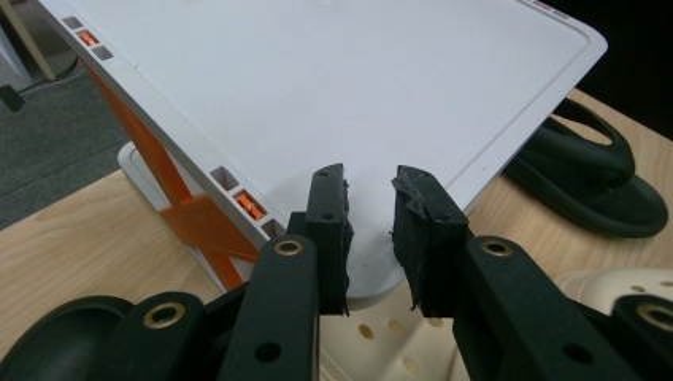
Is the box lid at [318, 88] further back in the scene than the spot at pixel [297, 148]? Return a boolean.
True
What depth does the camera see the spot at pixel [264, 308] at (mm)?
About 56 mm
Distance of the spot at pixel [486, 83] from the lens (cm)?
About 17 cm
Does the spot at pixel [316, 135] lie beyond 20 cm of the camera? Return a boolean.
False
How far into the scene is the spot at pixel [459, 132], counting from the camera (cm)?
About 14 cm
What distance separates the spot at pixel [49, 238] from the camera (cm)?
About 26 cm
